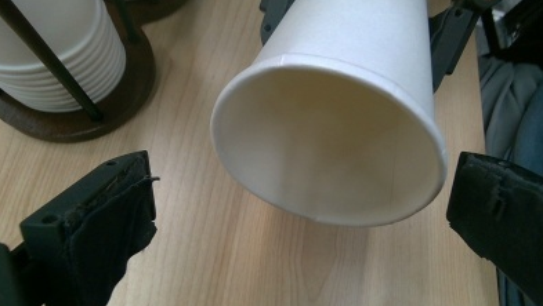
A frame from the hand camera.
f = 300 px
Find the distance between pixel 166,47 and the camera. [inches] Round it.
Roughly 9 inches.
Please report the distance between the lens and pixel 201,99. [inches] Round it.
Looks like 9 inches.
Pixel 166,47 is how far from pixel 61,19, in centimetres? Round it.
Somewhere around 9 centimetres.
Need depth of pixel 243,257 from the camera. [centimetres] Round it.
About 18 centimetres.
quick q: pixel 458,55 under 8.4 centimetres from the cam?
No.
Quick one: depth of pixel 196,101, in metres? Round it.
Close to 0.22 metres.
